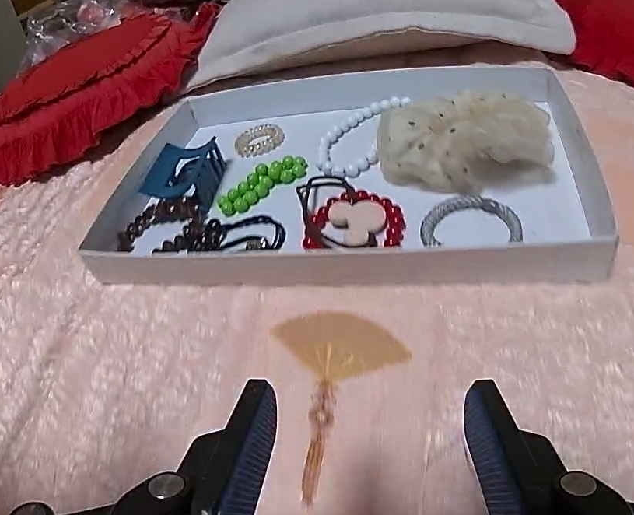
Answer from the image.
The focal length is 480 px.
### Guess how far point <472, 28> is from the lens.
Depth: 391 mm.

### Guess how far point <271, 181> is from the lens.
Depth: 350 mm.

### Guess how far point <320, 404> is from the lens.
Depth: 223 mm.

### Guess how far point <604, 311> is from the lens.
Depth: 216 mm.

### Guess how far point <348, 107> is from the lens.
Depth: 413 mm.

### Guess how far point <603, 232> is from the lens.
Depth: 231 mm.

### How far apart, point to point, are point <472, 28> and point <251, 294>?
Around 314 mm, point to point.

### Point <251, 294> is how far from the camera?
I'd say 284 mm.

